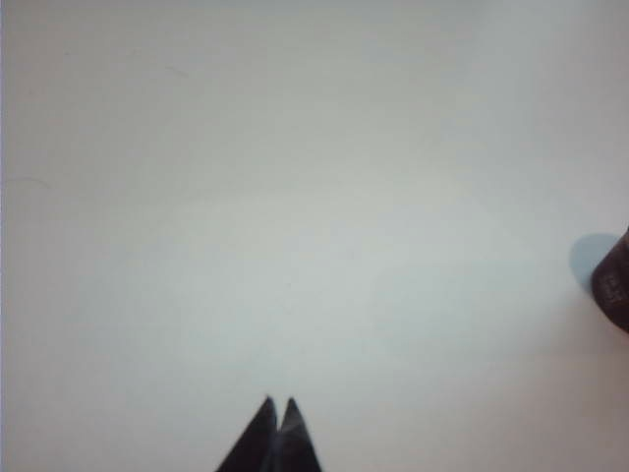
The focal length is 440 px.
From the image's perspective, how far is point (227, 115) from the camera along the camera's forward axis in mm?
304

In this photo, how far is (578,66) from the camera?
0.378 m

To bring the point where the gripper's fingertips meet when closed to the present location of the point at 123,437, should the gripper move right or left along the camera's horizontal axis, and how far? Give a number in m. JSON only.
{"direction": "left", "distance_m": 0.066}

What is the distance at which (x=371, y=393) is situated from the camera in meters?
0.185

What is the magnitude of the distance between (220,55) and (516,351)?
0.300 meters

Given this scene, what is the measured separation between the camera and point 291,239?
23.7 centimetres

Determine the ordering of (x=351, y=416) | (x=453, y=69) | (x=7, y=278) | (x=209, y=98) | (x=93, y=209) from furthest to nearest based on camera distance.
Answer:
(x=453, y=69), (x=209, y=98), (x=93, y=209), (x=7, y=278), (x=351, y=416)

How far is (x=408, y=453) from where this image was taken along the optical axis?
171mm

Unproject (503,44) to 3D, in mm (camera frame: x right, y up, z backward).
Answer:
(159, 169, -394)

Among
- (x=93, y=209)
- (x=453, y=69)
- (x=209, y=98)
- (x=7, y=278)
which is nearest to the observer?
(x=7, y=278)

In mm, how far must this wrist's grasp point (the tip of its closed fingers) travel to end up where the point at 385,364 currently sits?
107

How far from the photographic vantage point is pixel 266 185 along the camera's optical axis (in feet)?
0.862

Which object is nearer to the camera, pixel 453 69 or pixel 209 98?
pixel 209 98

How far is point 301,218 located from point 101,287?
10.4cm

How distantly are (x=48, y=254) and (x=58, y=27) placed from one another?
0.819 feet

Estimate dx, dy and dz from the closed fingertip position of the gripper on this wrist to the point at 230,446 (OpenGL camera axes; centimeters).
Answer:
(-2.6, -4.1, -7.4)

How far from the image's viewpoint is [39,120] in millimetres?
289

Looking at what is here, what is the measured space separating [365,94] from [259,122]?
0.084 metres

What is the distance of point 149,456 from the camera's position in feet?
0.542

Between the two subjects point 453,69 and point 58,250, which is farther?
point 453,69

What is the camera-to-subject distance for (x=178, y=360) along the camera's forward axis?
190 mm

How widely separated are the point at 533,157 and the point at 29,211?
30.1 centimetres

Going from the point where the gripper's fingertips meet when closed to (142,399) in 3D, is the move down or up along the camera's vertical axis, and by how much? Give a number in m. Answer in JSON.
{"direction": "down", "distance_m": 0.027}

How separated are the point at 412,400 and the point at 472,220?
114 mm

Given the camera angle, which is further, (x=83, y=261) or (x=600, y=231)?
(x=600, y=231)

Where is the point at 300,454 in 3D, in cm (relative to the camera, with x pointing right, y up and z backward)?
(-0.4, -3.8, -7.9)

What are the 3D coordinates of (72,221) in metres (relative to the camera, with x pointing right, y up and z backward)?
(-0.132, 0.008, -0.236)
